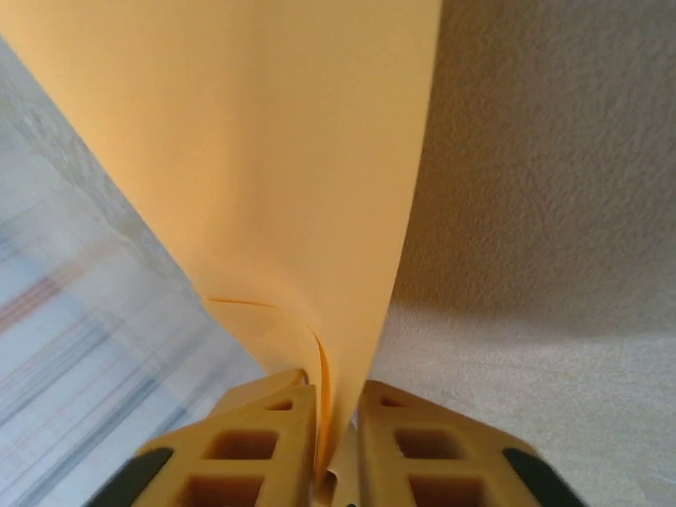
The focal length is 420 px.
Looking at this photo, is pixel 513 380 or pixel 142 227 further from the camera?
pixel 142 227

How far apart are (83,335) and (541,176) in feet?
2.412

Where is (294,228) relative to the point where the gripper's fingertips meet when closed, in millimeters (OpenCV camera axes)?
(-10, -39, 4)

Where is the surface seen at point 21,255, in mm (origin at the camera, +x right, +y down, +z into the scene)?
(-479, 6, 629)

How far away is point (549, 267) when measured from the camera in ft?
0.229

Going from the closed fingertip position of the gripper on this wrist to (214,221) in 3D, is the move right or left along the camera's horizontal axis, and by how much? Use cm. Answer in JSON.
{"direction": "left", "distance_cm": 3.5}

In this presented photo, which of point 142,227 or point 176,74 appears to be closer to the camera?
point 176,74

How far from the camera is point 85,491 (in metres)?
0.606

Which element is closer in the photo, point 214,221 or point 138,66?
point 138,66

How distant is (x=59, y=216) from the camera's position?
0.284 metres

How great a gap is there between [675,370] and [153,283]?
239mm

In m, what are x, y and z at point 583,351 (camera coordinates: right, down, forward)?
(0.046, 0.019, 0.077)

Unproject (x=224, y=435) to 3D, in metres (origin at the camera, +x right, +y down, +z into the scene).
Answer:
(-0.019, 0.032, 0.071)

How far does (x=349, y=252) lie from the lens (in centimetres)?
9.0

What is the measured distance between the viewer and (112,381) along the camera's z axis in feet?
2.131

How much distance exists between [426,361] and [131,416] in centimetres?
68.1

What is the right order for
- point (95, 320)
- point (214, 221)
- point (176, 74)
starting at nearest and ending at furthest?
point (176, 74)
point (214, 221)
point (95, 320)

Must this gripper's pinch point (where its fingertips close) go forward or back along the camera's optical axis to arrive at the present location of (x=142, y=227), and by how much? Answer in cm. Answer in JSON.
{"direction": "forward", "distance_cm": 9.5}

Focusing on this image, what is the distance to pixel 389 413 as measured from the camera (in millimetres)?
75

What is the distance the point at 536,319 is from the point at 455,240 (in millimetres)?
22

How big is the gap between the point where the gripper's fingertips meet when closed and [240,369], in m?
0.179

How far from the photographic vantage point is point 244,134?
0.088 metres

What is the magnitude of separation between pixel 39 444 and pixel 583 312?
750 mm

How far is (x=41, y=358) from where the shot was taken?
614 mm

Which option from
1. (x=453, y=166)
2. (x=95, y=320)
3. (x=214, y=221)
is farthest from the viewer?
(x=95, y=320)

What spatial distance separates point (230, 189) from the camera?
0.340 ft

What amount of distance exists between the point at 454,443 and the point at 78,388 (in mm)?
716
